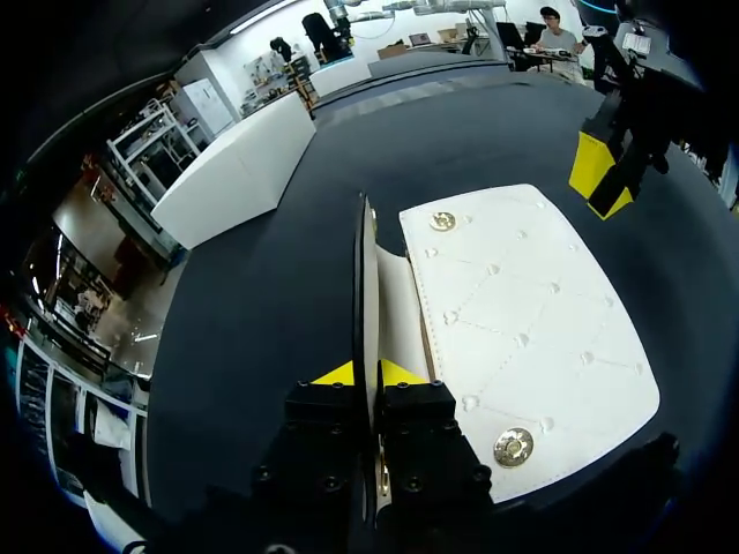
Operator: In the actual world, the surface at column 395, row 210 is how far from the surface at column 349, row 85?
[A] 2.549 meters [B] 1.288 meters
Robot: B
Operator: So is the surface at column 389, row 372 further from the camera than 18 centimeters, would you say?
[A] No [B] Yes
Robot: A
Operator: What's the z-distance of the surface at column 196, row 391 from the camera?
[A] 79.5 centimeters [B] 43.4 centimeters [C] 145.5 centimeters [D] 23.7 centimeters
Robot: D
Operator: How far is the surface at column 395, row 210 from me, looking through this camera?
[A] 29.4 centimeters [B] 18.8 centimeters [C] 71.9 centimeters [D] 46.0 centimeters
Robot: A
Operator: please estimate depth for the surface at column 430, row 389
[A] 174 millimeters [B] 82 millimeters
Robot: B
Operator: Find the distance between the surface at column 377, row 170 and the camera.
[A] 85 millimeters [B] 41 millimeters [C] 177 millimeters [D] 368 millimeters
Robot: D
